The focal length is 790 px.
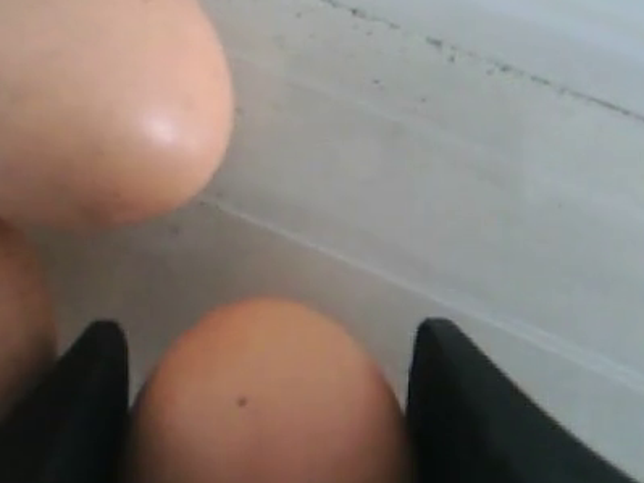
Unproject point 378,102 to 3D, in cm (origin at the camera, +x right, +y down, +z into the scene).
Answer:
(0.9, -2.1, 12.2)

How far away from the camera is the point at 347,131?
4.87 inches

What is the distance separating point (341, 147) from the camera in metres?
0.124

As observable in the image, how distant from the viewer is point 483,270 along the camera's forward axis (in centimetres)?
12.5

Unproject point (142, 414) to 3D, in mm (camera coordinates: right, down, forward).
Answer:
(-22, 21, 100)

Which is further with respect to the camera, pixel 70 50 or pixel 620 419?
pixel 620 419

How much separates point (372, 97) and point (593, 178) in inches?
1.37

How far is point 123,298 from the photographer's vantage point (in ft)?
0.434

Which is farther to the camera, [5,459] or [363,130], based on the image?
[363,130]

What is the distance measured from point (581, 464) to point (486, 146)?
0.052m

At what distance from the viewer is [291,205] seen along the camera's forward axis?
0.127m

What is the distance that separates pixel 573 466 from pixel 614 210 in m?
0.050

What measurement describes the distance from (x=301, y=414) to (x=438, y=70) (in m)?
0.056

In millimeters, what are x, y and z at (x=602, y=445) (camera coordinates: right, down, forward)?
(43, 31, 130)

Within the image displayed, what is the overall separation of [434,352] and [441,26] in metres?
0.048

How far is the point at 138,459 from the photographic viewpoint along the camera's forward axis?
0.098 meters

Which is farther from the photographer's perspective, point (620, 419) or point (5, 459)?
point (620, 419)

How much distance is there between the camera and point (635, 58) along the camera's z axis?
11.7 cm

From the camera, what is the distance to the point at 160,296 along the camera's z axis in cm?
13.2

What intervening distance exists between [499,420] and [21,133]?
0.061 metres

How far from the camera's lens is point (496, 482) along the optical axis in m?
0.088
